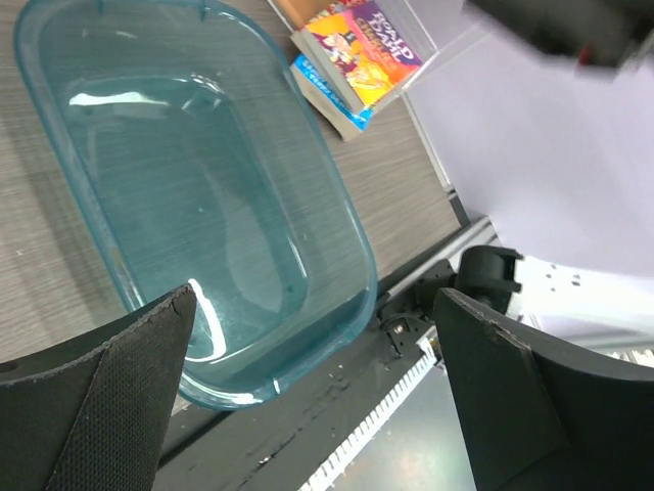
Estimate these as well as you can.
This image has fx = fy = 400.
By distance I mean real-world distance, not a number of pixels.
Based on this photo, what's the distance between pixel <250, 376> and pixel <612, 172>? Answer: 64.9 cm
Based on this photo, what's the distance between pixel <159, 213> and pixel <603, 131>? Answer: 67.1 cm
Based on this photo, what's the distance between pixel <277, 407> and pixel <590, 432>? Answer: 38.0 cm
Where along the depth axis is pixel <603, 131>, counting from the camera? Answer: 63.6 cm
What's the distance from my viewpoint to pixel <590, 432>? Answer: 6.6 cm
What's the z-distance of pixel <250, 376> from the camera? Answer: 39.4 cm
